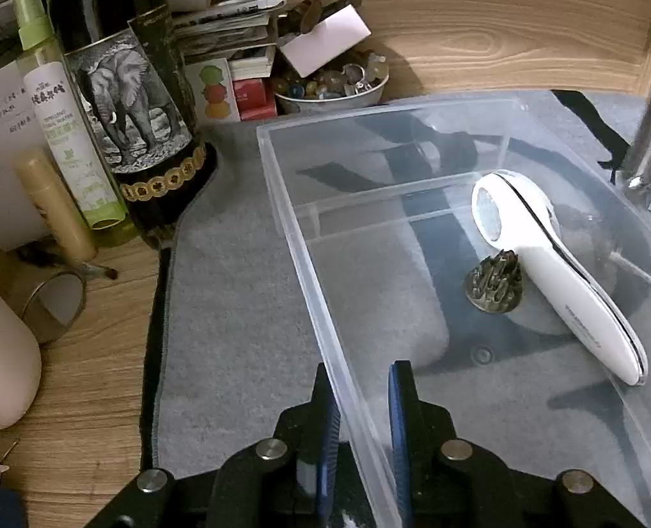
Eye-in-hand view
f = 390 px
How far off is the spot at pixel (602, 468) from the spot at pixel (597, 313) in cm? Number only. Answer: 7.8
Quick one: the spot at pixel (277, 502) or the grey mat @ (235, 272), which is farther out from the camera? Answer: grey mat @ (235, 272)
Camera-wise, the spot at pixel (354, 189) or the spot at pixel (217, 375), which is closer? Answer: spot at pixel (217, 375)
